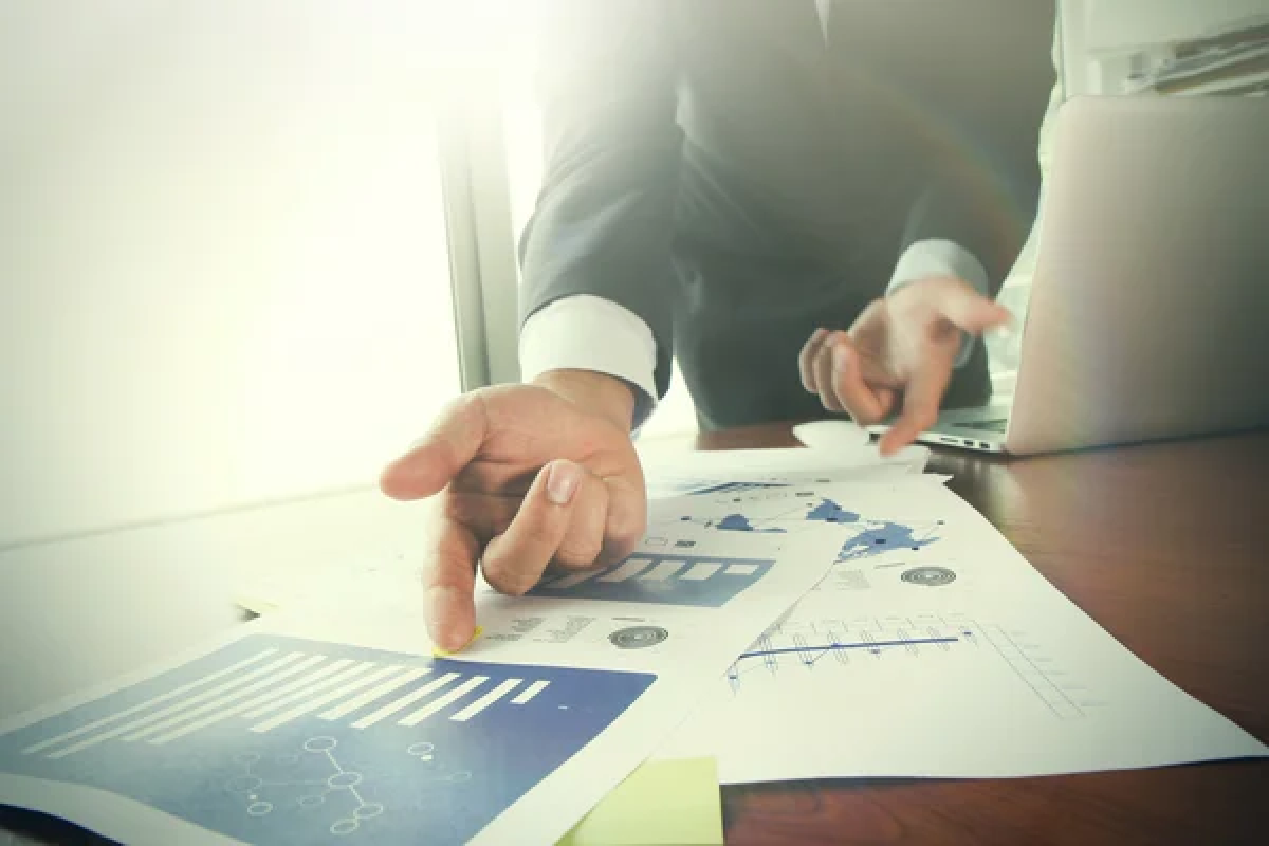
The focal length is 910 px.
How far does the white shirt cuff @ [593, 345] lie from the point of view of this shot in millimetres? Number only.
517

